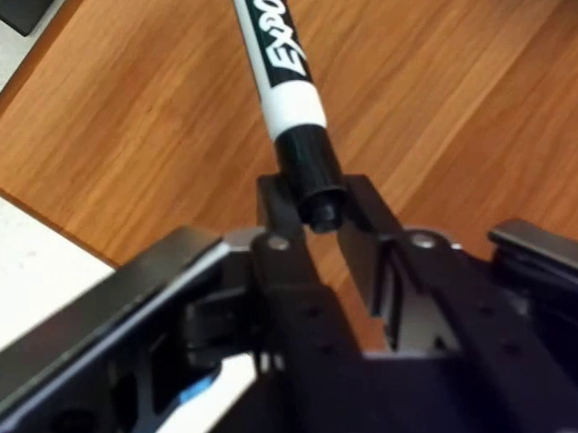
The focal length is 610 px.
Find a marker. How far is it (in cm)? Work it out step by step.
Position in the image: (292, 109)
Endpoints: (254, 80), (307, 64)
Span in pixels = √((307 - 254)² + (80 - 64)²) = 55 px
Actual span ≈ 1.5 cm
Distance from the camera = focal length · actual span / span in pixels = 610 · 1.5 / 55 = 16.6 cm
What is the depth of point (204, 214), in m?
0.301
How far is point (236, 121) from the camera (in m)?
0.295
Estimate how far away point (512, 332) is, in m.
0.089
